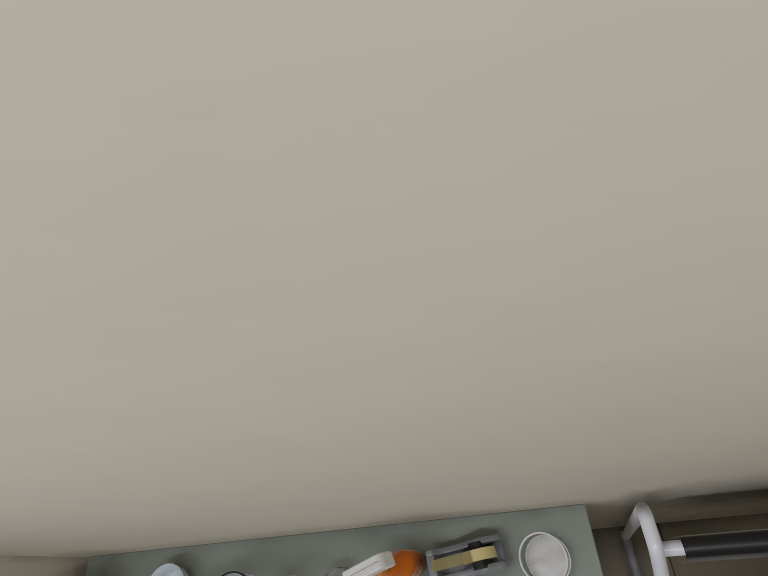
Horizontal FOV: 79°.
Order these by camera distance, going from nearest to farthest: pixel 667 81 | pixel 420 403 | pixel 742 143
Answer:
pixel 667 81 → pixel 742 143 → pixel 420 403

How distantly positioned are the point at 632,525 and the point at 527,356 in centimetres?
96.3

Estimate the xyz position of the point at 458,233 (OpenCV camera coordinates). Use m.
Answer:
(0.028, -0.021, 0.178)

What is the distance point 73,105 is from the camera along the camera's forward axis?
0.123 metres

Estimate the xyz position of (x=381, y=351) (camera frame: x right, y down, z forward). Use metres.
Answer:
(-0.001, 0.036, 0.264)

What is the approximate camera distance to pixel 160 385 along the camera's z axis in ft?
0.944

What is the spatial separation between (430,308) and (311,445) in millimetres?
260

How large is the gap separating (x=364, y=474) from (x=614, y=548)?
1365 millimetres

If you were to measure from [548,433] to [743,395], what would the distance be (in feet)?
0.516

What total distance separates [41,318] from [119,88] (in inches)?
5.65

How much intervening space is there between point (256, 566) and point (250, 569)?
0.017m

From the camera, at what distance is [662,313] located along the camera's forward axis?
0.244 metres

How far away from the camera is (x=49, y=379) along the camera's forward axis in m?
0.271

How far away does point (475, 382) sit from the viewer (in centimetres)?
31.5

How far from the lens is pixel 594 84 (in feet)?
0.415

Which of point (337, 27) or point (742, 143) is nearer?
point (337, 27)

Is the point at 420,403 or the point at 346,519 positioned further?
the point at 346,519

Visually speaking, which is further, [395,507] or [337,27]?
[395,507]

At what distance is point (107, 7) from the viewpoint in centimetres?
10.3

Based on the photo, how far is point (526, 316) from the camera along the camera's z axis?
9.39 inches

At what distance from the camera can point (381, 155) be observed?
0.143m

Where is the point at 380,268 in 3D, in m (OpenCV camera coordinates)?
(-0.001, -0.008, 0.194)

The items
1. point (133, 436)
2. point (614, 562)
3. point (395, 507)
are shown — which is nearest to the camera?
point (133, 436)
